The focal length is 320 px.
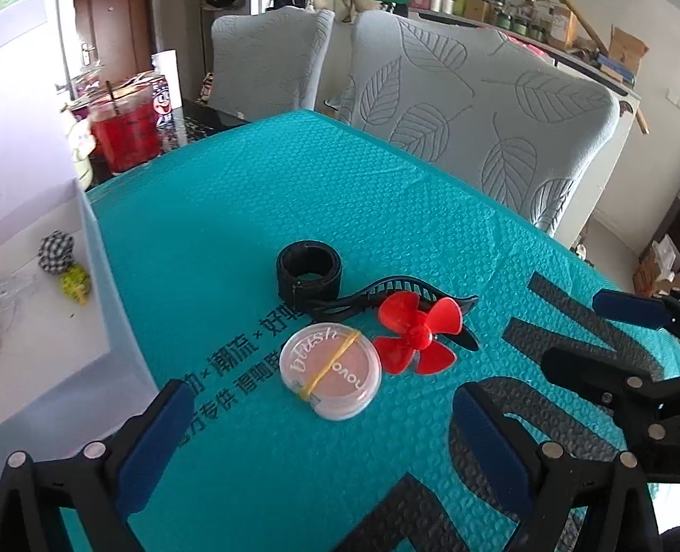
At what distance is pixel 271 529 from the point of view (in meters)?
0.110

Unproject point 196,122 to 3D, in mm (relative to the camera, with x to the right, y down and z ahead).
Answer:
(-236, -262, 451)

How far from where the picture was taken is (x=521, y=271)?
0.782 ft

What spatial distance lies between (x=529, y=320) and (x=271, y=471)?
0.202 meters

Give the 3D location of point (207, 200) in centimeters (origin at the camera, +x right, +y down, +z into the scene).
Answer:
(-12.3, -7.2, 27.3)

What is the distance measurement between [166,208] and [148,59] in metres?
3.847

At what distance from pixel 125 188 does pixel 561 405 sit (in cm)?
43.8

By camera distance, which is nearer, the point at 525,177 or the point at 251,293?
the point at 251,293

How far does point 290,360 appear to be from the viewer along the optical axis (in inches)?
6.32

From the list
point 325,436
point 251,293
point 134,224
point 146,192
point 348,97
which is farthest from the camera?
point 348,97

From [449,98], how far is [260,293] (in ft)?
1.364

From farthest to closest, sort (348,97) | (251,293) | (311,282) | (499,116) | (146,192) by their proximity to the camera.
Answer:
1. (348,97)
2. (499,116)
3. (146,192)
4. (251,293)
5. (311,282)

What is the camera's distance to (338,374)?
15.9 centimetres

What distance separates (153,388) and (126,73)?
12.986ft

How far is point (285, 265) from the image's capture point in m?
0.195

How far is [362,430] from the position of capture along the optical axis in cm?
15.0

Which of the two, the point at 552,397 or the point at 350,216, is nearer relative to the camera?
the point at 552,397

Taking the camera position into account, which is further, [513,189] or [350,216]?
[513,189]

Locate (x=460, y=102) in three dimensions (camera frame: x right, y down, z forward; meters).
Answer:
(0.186, -0.262, 0.406)

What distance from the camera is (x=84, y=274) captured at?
17.7cm

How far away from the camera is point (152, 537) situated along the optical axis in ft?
0.310

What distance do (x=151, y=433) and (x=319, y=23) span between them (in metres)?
0.724

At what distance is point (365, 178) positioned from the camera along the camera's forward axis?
12.06 inches
